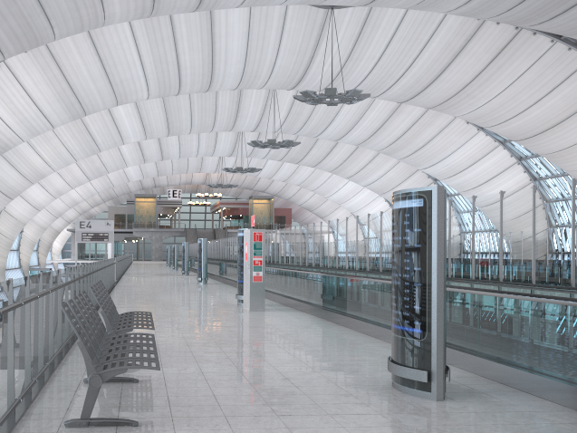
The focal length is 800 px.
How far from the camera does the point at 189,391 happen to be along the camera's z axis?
730 centimetres

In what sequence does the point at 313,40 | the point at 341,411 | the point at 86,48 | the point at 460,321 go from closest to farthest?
the point at 341,411 → the point at 460,321 → the point at 86,48 → the point at 313,40

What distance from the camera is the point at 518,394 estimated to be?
750 cm

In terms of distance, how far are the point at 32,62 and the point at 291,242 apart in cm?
2136

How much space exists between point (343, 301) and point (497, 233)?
11.7ft

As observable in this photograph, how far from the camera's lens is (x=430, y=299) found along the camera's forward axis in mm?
7149

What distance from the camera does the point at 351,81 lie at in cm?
5040

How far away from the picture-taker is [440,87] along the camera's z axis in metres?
50.0

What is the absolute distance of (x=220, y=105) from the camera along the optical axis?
63.5 metres

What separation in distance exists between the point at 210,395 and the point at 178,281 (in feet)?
95.2

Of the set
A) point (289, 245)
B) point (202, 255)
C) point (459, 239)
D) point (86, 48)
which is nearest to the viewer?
point (459, 239)

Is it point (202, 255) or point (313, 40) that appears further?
point (313, 40)

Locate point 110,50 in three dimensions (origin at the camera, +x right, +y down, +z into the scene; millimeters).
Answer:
(-9566, -8948, 42987)

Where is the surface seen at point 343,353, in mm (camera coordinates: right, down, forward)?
(704, 1762, 10327)

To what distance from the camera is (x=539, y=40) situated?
149 ft

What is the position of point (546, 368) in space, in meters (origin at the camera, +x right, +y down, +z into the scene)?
(2.34, 1.39, 7.47)

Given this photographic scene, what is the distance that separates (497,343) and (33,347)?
4711 millimetres

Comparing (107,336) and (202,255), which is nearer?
(107,336)

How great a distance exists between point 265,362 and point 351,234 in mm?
10908

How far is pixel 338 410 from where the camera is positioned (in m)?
6.55

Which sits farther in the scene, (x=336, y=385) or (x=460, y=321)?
(x=460, y=321)

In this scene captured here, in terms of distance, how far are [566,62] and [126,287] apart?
30.0m

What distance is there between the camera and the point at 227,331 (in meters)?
12.9
